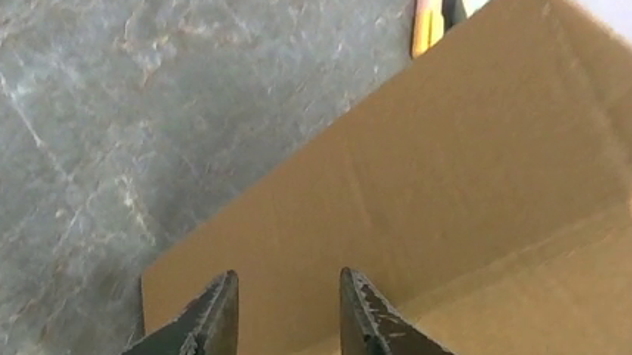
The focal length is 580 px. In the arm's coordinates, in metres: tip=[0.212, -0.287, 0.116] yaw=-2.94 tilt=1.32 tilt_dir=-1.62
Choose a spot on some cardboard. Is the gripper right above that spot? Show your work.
Cardboard: pixel (489, 187)
Spot straight below the gripper: (97, 327)
Offset right in the image ≈ 0.013 m
Offset up in the image ≈ 0.016 m
Image right, in the arm's axes = (cos(yaw), sin(yaw)) = (cos(-2.94), sin(-2.94)) = (-0.980, -0.200)
Image up, in the arm's axes = (-sin(yaw), cos(yaw)) = (0.200, -0.980)
Move = offset right × image right + offset up × image up = 0.013 × (-0.980, -0.200) + 0.016 × (0.200, -0.980) = (-0.010, -0.018) m
Goal = tip + move = (0.212, -0.287) + (-0.010, -0.018) = (0.202, -0.305) m
Distance to move = √((-0.010)² + (-0.018)²) = 0.021 m
Lined up (within 0.02 m)? 0.021 ≥ 0.02, so no
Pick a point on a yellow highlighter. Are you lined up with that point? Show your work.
Yellow highlighter: pixel (427, 22)
Spot straight below the gripper: (97, 327)
Offset right in the image ≈ 0.229 m
Offset up in the image ≈ 0.252 m
Image right, in the arm's axes = (cos(yaw), sin(yaw)) = (cos(-2.94), sin(-2.94)) = (-0.980, -0.200)
Image up, in the arm's axes = (-sin(yaw), cos(yaw)) = (0.200, -0.980)
Move = offset right × image right + offset up × image up = 0.229 × (-0.980, -0.200) + 0.252 × (0.200, -0.980) = (-0.174, -0.293) m
Goal = tip + move = (0.212, -0.287) + (-0.174, -0.293) = (0.038, -0.580) m
Distance to move = √((-0.174)² + (-0.293)²) = 0.341 m
Lined up (within 0.02 m)? 0.341 ≥ 0.02, so no
